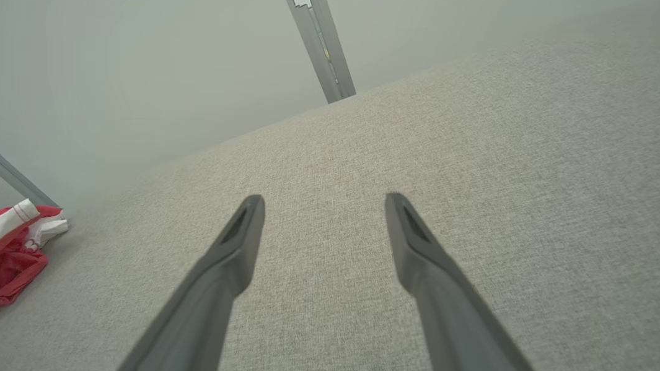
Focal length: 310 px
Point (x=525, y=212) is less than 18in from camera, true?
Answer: yep
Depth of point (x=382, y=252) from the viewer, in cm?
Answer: 21.6cm
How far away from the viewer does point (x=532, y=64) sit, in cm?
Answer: 33.1cm
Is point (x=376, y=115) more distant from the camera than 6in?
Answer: yep
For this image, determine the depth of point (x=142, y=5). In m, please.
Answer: 0.611m
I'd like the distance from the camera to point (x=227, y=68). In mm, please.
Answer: 701mm
